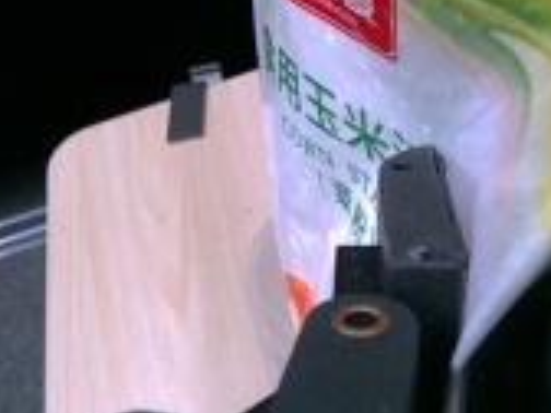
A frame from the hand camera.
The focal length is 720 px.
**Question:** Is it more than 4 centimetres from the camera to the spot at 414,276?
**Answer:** yes

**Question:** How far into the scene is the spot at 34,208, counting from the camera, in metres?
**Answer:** about 1.339 metres

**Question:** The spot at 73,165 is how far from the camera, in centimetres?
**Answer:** about 42.8 centimetres

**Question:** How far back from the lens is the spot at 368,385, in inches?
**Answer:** about 2.4 inches

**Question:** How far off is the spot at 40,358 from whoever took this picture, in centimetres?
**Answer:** about 116.4 centimetres

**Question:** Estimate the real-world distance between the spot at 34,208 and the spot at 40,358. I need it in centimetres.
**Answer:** about 29.8 centimetres

